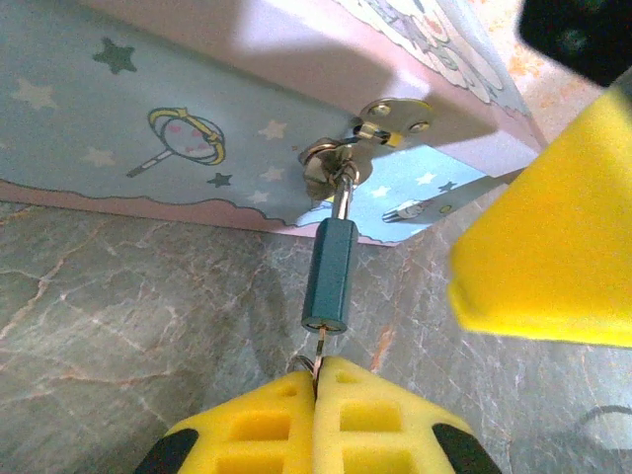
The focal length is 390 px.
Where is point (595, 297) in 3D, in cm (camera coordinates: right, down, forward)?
(4.0, 0.8, 5.5)

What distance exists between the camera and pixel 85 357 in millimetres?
87

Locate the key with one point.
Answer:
(320, 348)

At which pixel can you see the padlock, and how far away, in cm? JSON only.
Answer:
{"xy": [329, 269], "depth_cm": 8.9}

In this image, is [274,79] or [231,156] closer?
[274,79]

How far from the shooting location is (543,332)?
62mm

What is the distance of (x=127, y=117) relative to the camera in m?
0.075

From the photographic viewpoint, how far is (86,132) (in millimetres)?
77

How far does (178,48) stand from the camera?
0.063 metres

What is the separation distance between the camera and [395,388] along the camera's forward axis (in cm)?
7.7

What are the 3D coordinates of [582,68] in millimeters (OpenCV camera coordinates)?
(93, -58, 132)

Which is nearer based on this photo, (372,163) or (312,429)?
(312,429)

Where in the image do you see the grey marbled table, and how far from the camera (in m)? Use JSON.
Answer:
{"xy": [128, 316], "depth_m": 0.097}

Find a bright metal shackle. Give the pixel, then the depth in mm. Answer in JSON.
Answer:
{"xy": [339, 193], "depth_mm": 99}

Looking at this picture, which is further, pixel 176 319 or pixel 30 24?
pixel 176 319

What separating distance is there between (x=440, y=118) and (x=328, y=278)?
0.046 m

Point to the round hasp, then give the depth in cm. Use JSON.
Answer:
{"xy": [395, 117], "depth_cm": 8.8}

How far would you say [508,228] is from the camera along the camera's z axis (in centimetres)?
6.6

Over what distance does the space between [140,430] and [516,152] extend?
4.92 inches

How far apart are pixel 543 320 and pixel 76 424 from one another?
9.2 centimetres

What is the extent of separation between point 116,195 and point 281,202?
4.6 cm

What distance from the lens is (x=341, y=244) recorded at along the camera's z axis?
9.1cm

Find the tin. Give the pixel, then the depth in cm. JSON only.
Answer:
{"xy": [118, 128], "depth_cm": 7.7}
